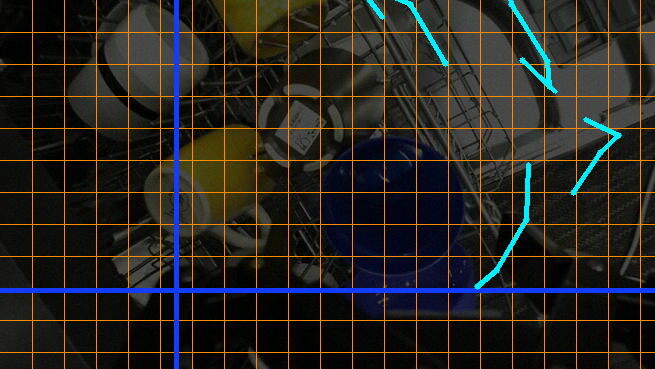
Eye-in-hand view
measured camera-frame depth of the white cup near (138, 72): 0.33 metres
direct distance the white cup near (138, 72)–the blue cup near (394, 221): 0.26 metres
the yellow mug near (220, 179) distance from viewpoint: 0.29 metres
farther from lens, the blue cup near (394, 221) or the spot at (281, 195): The spot at (281, 195)
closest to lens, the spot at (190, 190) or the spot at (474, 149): The spot at (190, 190)
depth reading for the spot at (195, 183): 0.28 metres
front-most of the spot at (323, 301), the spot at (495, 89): The spot at (323, 301)
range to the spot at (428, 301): 0.31 metres
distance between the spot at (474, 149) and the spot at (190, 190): 0.58 metres
